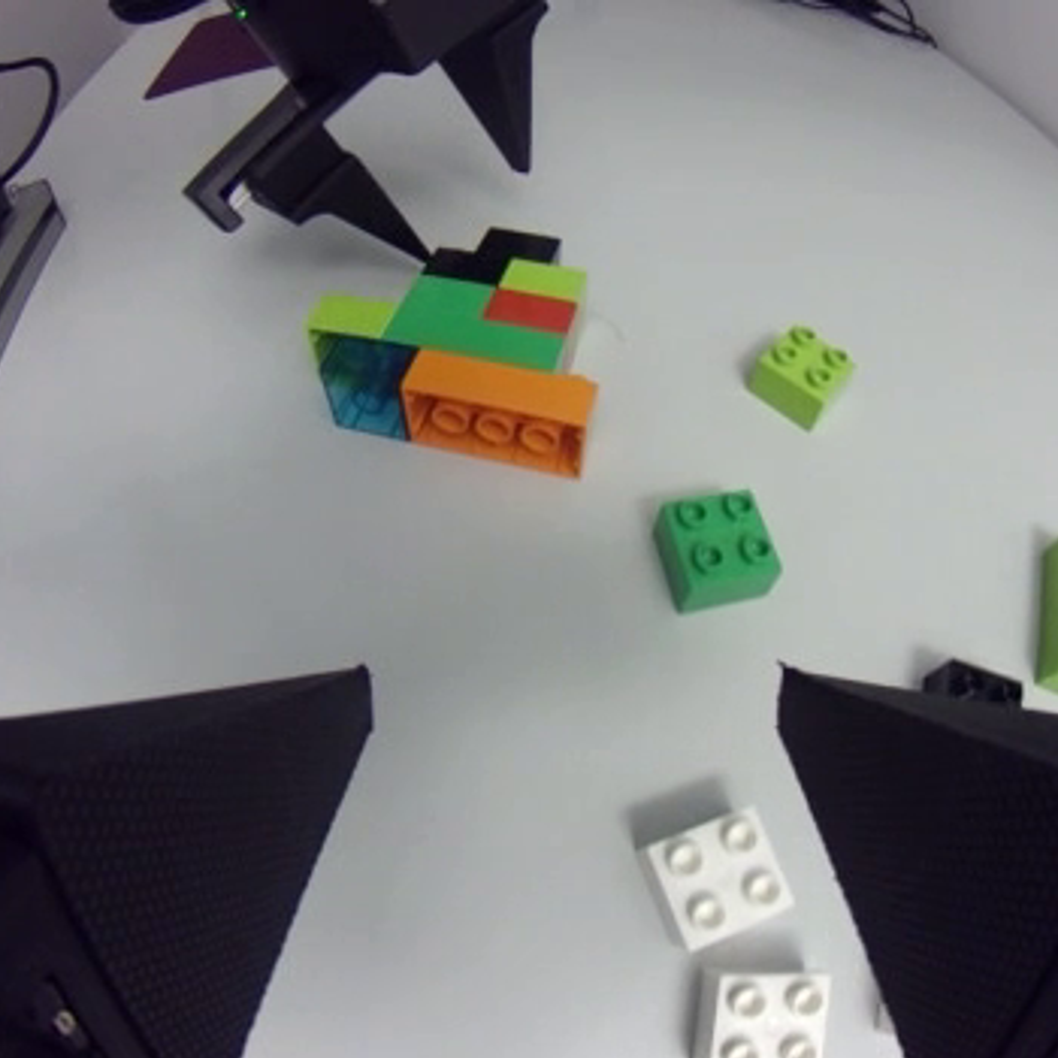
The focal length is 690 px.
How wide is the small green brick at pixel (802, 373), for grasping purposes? It measures about 30 mm.
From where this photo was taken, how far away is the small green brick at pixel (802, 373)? It's about 254 mm away.
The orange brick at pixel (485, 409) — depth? It's roughly 226 mm from the lens.
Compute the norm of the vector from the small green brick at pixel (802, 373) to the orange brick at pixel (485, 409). That's roughly 122 mm.
